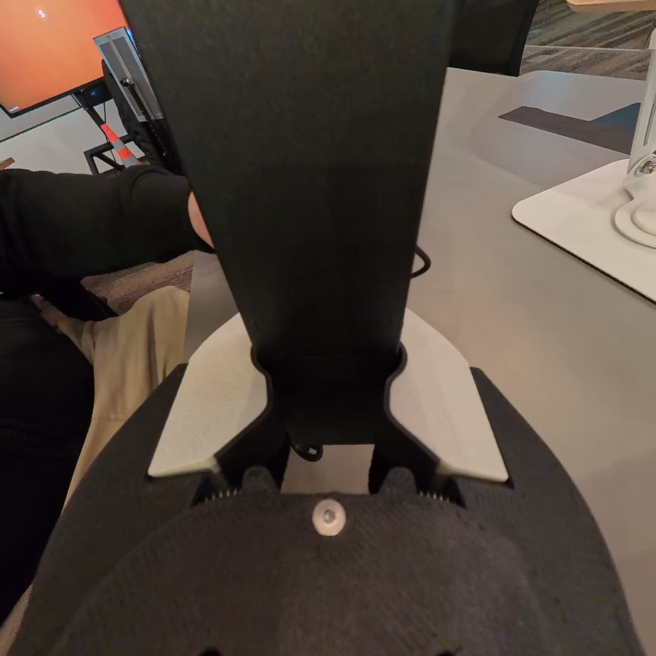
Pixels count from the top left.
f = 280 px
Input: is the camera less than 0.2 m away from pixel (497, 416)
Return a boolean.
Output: True
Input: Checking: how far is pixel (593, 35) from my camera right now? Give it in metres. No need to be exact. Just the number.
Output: 2.49
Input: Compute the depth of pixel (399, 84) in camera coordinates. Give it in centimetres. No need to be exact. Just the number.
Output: 5
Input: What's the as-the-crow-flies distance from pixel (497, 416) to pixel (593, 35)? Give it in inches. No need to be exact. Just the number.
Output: 170
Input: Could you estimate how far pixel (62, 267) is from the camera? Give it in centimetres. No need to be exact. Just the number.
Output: 33
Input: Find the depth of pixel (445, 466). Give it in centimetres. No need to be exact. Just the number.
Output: 6
